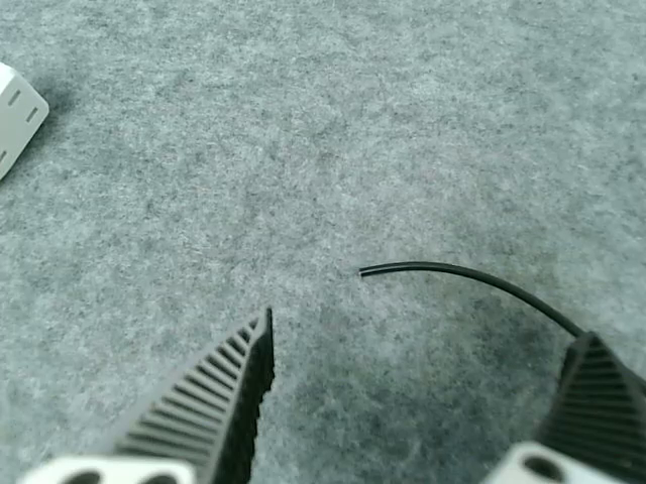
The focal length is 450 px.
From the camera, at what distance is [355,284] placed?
0.566 ft

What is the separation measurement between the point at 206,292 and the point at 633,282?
6.41 inches

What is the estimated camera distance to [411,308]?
0.555 feet

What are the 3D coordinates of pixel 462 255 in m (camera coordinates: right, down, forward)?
(0.055, 0.005, 0.178)

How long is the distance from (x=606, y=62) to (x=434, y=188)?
0.377 ft

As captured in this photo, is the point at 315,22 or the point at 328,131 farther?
the point at 315,22

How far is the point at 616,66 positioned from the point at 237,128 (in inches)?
7.19

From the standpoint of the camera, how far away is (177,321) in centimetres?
16.7

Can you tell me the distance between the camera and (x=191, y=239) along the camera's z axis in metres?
0.180

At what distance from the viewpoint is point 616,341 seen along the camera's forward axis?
6.53 inches

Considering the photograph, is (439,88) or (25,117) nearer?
(25,117)

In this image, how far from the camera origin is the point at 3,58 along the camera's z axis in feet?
0.701

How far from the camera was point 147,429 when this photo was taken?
8.2 centimetres

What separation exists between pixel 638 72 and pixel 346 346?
194 millimetres

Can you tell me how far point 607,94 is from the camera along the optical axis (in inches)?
8.31

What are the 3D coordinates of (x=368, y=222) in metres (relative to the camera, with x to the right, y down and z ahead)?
(0.019, -0.008, 0.183)

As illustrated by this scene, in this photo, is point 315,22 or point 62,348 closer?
point 62,348

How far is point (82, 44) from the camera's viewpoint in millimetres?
218

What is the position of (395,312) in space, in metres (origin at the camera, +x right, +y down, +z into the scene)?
(0.027, 0.026, 0.168)

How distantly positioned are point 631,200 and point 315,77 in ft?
0.478

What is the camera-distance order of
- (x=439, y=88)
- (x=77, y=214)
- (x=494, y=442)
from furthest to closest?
(x=439, y=88)
(x=77, y=214)
(x=494, y=442)

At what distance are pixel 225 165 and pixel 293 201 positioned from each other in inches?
1.32

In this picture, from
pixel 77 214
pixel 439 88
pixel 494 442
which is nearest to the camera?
pixel 494 442
